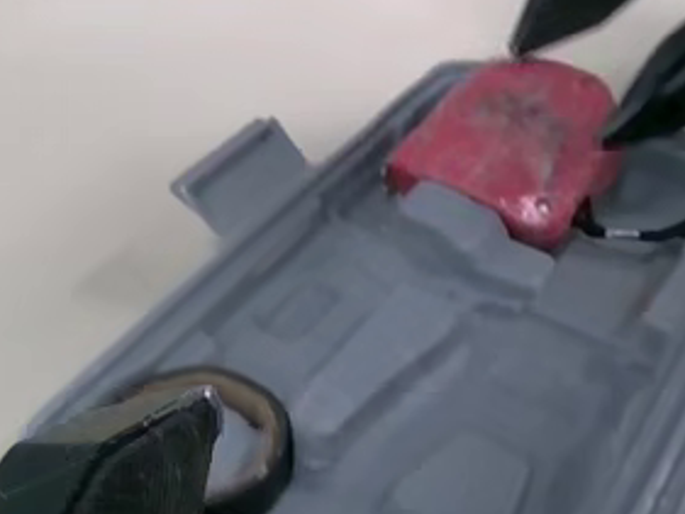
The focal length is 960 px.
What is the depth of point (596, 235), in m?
0.277
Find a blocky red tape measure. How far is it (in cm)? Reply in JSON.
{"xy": [505, 154], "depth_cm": 28.3}
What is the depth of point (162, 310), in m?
0.233
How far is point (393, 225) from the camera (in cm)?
27.5
